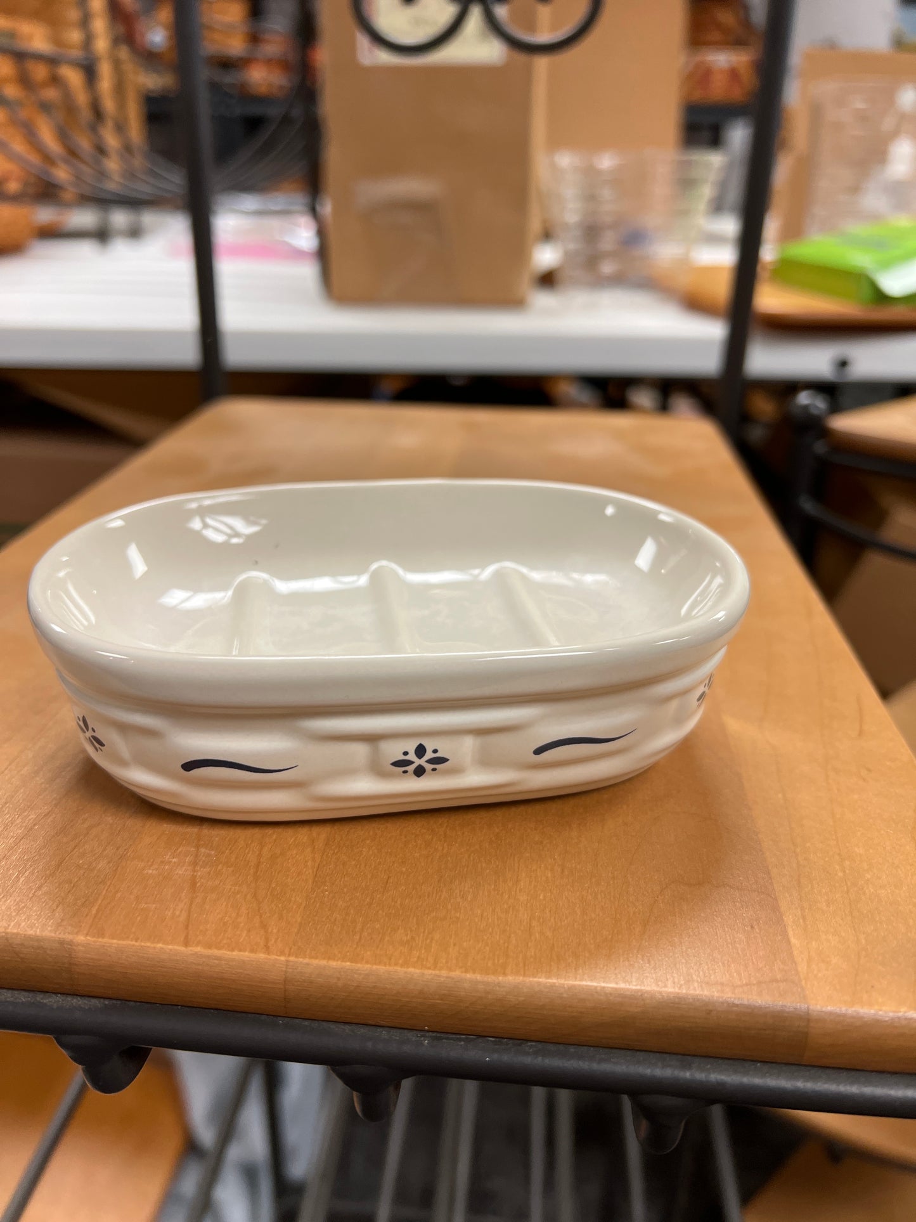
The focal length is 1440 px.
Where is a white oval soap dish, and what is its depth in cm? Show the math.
Pixel: (386, 642)
Edge pixels: (49, 656), (738, 622)
Size in pixels = √((738 - 49)² + (656 - 622)²) = 690 px
Actual size ≈ 13.6 cm
Distance from the camera = focal length × actual size / size in pixels = 1440 × 13.6 / 690 = 28.4 cm
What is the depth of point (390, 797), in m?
0.262
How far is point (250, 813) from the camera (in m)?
0.263
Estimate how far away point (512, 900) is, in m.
0.252
